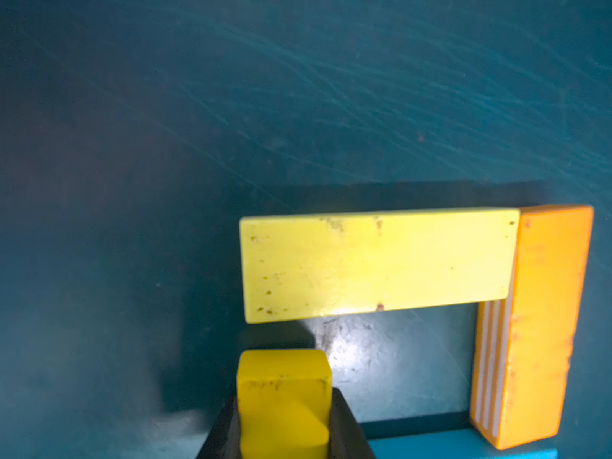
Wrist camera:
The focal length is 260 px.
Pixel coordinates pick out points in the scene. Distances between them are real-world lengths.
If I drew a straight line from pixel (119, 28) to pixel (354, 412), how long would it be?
14.3 centimeters

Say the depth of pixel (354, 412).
10.2 centimeters

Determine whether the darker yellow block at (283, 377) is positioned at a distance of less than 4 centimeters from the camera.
no

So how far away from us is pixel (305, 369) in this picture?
7.7 centimeters

